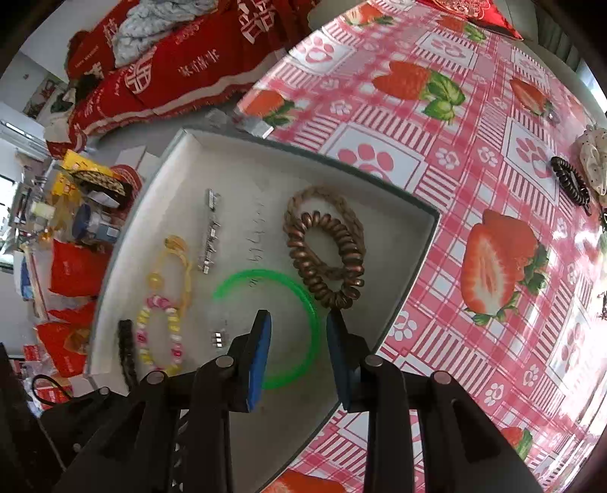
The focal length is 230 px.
- Camera distance of pixel x=241, y=421?
1: 68 mm
2: 140 mm
3: 33 mm
- 2
- Camera distance of the strawberry tablecloth @ x=493, y=247?
1: 118 mm
2: 58 mm
- 1
- Camera distance of pixel x=370, y=108?
1: 586 mm
2: 305 mm
3: 83 mm
4: 159 mm
- 4
- Camera distance of pixel x=421, y=261?
1: 101 mm
2: 173 mm
- 1
- Camera distance of pixel x=409, y=253?
1: 227 mm
2: 74 mm
3: 129 mm
4: 42 mm
- 3
- Camera distance of pixel x=368, y=109?
1: 268 mm
2: 160 mm
3: 57 mm
4: 95 mm
- 2
